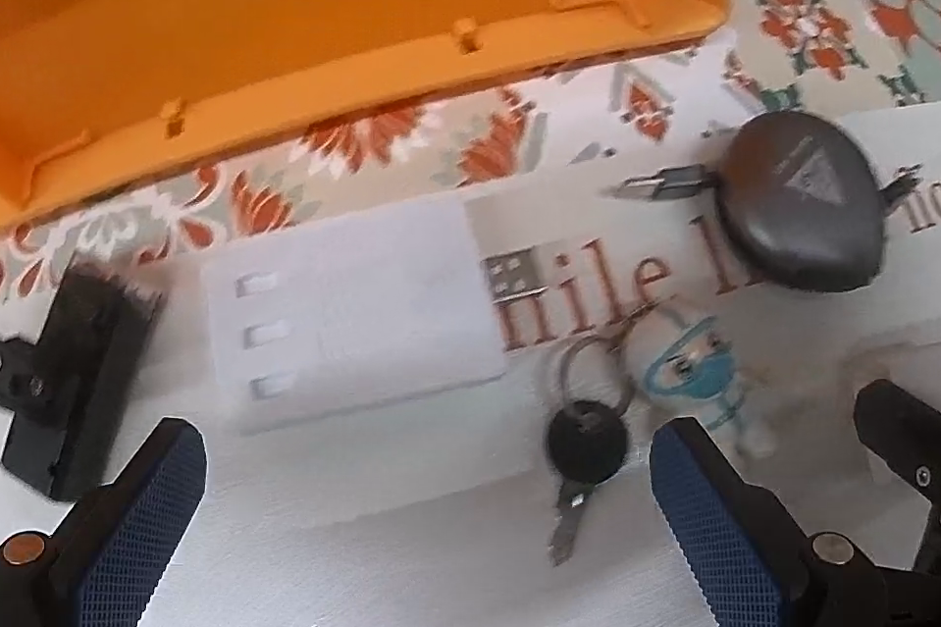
Tell me how long the white flat multi-port hub near (352, 321) is, end to end. Give it in centimeters. Roughly is fine. Answer in JSON.
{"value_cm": 7}
How wide is the white flat multi-port hub near (352, 321), so I know how far to open the claw in centimeters? Roughly is fine. Answer in JSON.
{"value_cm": 5}
I want to know how far the black clip-like bracket near (63, 380) is from the camera. Give it in centimeters. Roughly is fine. Answer in JSON.
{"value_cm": 14}
Let me check the distance from the white flat multi-port hub near (352, 321) to the black clip-like bracket near (63, 380). Give it in centimeters. Roughly is fine. Answer in JSON.
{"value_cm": 8}
